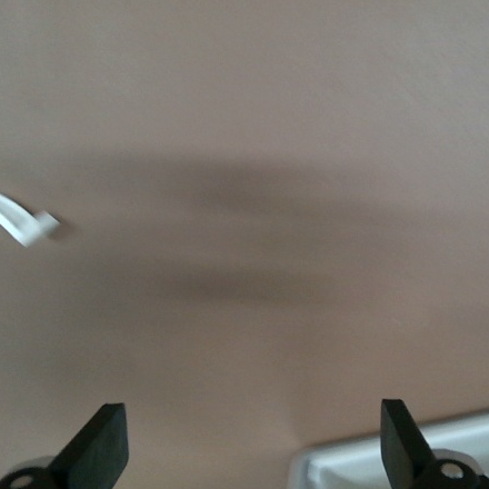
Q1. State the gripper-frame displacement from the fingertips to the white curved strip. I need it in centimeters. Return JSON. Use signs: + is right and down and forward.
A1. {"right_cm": -21.0, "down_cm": -6.2, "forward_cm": 20.5}

